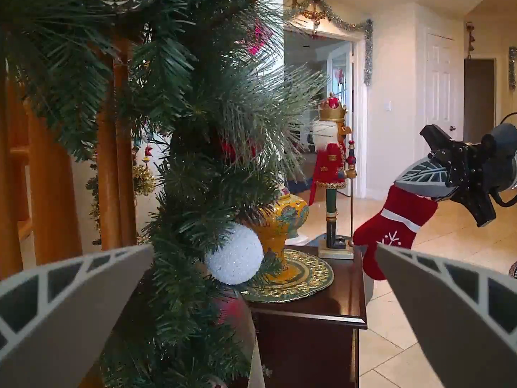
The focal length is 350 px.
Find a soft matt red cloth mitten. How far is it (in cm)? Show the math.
Location: (392, 228)
Edge pixels: (362, 264), (418, 195)
Size in the image = sqrt((418 - 362)^2 + (264 - 195)^2) = 89 px
Actual size ≈ 11.0 cm
Depth = focal length * actual size / size in the image = 350 * 11.0 / 89 = 43.3 cm
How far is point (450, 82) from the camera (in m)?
4.000
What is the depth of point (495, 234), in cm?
284.3
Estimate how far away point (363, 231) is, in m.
0.432
